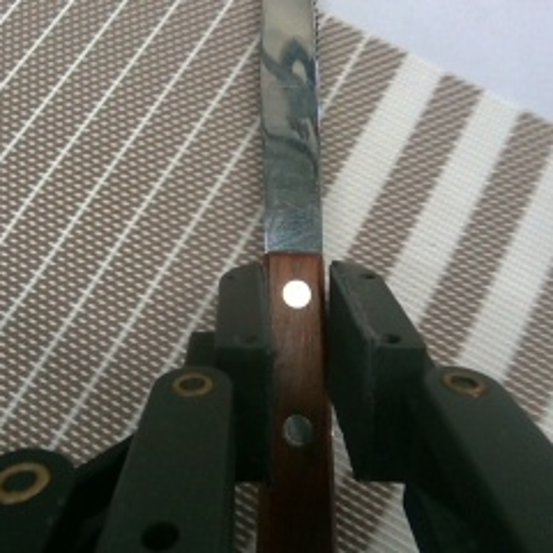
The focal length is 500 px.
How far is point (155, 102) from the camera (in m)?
0.131
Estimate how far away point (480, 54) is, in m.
0.137
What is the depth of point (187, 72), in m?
0.133
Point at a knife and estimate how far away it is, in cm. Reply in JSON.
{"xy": [296, 528], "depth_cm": 7.8}
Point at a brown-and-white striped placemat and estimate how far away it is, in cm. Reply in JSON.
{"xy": [12, 160], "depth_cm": 12.5}
